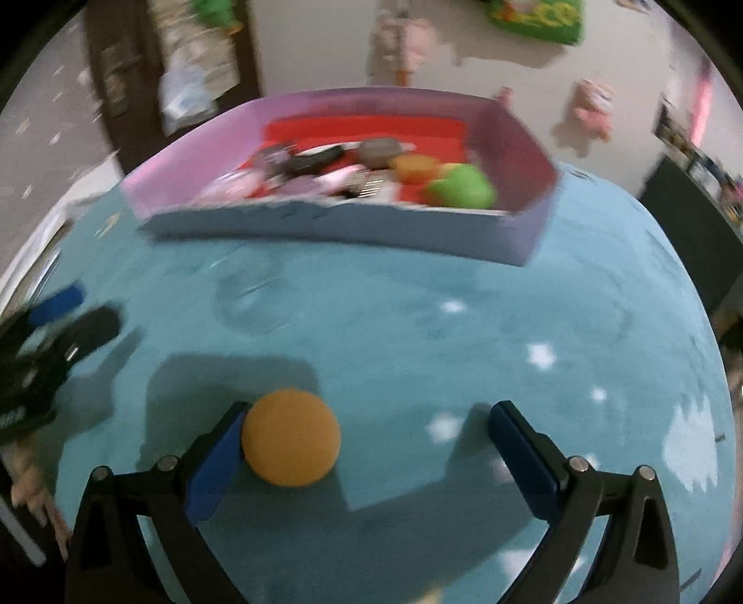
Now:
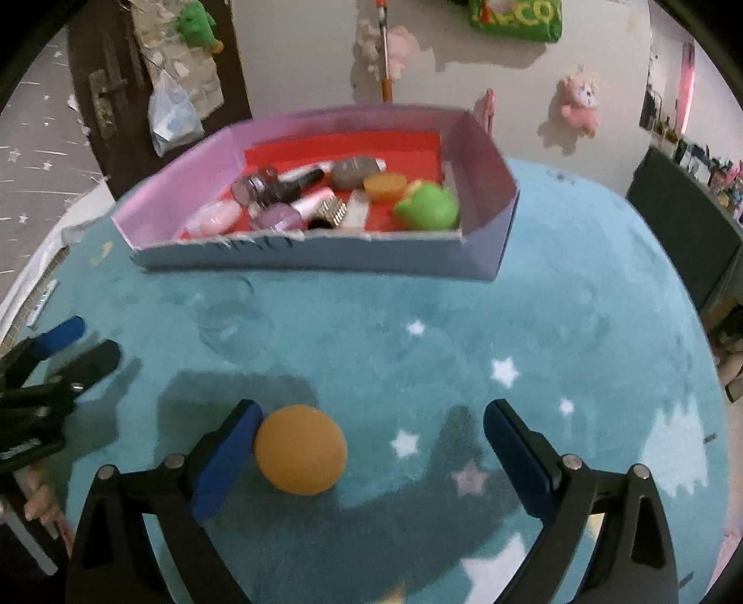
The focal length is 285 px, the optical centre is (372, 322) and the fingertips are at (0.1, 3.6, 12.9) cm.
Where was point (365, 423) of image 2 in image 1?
[391, 408]
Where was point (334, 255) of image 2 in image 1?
[364, 227]
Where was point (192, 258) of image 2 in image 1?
[209, 224]
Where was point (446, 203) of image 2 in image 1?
[480, 185]
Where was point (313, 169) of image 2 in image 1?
[337, 147]
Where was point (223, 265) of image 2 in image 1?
[242, 234]
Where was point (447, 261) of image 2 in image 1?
[484, 240]
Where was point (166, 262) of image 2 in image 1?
[179, 228]
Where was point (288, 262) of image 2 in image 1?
[313, 233]
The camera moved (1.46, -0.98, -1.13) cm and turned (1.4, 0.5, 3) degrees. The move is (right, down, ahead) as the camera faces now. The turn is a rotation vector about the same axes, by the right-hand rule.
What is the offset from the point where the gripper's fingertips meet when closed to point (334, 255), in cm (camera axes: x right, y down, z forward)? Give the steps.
Match in image 1: (364, 227)
Lens distortion: small
With the camera's turn undone = (364, 227) rotated by (-1.4, -0.5, -3) degrees = (357, 235)
Parallax in x = 357 - 334 = 23 px
Pixels from centre = 357 - 372 = -15 px
Depth = (focal length * move right - pixels from centre * move ahead) / parallax = (285 * 1.46 - (-15) * (-1.13)) / 23 = (416.1 - 16.95) / 23 = 399.15 / 23 = 17.4 cm
Right of the camera: about -2.4 cm
Down from the camera: about -4.2 cm
From the fingertips = (right, down, depth) - fingertips = (-2.4, -4.2, 17.4) - (0.1, 3.6, 12.9) = (-2.5, -7.8, 4.5) cm
Is that point where the fingertips would close? no
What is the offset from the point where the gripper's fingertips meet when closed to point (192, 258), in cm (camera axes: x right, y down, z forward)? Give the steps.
Match in image 1: (209, 224)
Lens distortion: too large to triangulate
Depth: about 18.6 cm
Right of the camera: about -14.0 cm
Down from the camera: about -5.0 cm
From the fingertips = (right, down, depth) - fingertips = (-14.0, -5.0, 18.6) - (0.1, 3.6, 12.9) = (-14.1, -8.6, 5.7) cm
Is that point where the fingertips would close? no
